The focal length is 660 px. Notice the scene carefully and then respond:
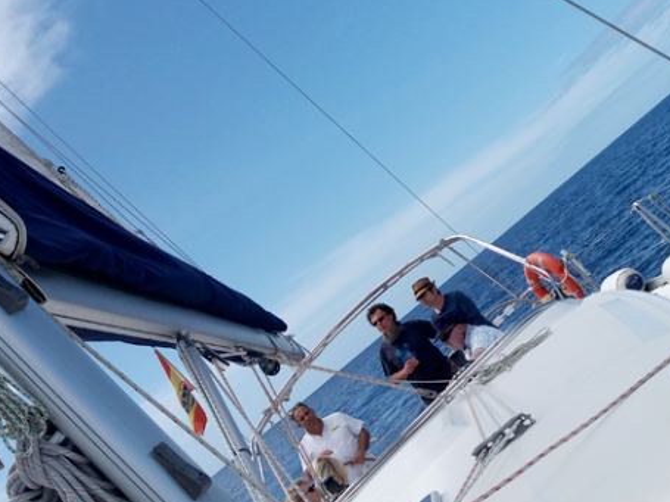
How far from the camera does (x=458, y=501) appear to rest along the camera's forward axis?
106 inches

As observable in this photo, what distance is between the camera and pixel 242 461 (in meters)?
3.30

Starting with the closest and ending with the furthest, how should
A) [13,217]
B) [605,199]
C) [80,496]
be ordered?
[80,496], [13,217], [605,199]

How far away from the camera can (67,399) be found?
5.63 feet

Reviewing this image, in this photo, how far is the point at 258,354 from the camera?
13.9ft

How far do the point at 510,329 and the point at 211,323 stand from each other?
9.63ft

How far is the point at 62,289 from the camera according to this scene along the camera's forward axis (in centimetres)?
241

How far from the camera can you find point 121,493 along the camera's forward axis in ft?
5.77

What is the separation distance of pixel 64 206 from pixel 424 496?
2184 millimetres

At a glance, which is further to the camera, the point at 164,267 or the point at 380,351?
the point at 380,351

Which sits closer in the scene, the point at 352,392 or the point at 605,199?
the point at 605,199

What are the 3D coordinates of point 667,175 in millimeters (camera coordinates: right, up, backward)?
(14675, 3293, -28908)

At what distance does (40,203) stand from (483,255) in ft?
225

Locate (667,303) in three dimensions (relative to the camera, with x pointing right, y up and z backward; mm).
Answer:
(1936, -310, -3784)

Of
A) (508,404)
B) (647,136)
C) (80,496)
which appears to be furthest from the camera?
(647,136)

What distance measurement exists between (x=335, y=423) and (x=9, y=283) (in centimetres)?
449

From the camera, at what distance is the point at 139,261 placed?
9.34 ft

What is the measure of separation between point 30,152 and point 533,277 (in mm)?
6404

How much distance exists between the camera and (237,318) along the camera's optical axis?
386cm

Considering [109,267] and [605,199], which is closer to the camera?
[109,267]

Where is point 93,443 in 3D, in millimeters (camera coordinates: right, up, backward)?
(-629, -504, -1711)

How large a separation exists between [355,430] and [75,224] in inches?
152

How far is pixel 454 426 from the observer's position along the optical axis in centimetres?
412
